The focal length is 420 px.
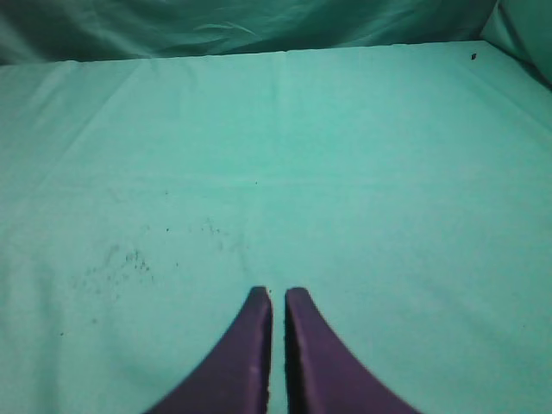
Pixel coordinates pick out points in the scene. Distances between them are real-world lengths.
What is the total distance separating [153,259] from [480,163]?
30.4 centimetres

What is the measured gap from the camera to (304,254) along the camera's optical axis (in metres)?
0.32

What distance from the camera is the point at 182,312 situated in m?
0.29

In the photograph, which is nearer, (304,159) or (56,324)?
(56,324)

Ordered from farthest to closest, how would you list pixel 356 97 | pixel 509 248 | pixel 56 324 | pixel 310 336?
pixel 356 97
pixel 509 248
pixel 56 324
pixel 310 336

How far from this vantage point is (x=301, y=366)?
82 mm

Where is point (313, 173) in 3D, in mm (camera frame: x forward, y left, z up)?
(404, -34, 18)

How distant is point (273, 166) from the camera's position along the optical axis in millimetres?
420

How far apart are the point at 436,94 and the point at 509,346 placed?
343 millimetres

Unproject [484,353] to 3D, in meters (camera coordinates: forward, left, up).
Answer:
(0.249, -0.120, -0.094)

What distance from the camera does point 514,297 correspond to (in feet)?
0.91

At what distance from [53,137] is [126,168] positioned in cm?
13.5

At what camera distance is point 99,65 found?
690mm

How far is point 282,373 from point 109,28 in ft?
2.19

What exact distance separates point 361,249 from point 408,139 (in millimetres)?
170

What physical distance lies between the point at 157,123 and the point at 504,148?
37.9cm

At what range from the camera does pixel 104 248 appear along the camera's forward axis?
344mm

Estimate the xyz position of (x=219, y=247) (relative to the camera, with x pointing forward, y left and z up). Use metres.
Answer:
(0.335, 0.046, -0.043)

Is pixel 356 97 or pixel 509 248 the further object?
pixel 356 97

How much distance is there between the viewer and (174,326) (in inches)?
11.00

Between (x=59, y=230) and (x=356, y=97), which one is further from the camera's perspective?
(x=356, y=97)

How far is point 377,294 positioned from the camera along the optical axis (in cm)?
28.8

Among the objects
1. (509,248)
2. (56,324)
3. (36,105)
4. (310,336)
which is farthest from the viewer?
(36,105)
